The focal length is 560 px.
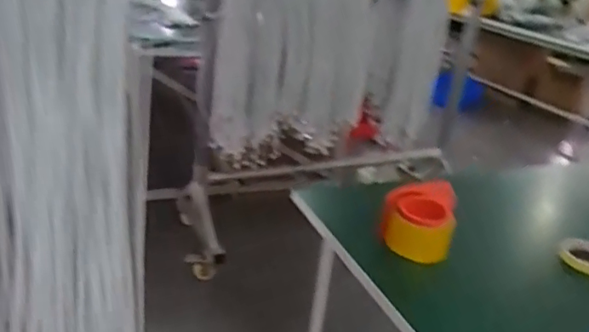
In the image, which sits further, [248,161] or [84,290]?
[248,161]

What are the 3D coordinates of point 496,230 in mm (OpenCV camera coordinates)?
(445, 141, 1236)

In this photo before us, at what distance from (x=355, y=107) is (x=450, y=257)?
45.04 inches

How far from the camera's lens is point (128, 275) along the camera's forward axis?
0.56 metres

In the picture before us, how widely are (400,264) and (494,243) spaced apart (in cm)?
21.4

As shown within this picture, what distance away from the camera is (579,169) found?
1375 mm

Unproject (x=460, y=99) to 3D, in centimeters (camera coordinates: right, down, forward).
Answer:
(81.9, -33.0, 277.8)

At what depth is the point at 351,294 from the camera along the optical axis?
101.9cm

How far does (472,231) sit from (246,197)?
1.31 m

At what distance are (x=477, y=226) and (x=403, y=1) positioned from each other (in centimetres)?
121.4

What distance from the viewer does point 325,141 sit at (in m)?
2.29

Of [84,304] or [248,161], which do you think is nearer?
[84,304]

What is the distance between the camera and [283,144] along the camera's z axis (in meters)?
2.07

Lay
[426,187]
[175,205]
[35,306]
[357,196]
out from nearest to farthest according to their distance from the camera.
[35,306] < [426,187] < [357,196] < [175,205]

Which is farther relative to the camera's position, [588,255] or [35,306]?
[588,255]

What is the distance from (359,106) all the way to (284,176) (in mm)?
421

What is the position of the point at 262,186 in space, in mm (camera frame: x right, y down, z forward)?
(-133, 83, 2342)

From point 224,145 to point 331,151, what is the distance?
0.56 metres

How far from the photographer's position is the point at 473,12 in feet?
7.70

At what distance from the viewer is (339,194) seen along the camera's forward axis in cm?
114.3

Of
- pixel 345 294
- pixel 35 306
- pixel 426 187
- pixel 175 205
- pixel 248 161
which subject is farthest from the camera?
pixel 175 205

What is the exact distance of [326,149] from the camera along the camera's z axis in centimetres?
226.3

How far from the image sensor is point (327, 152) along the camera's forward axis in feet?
7.33
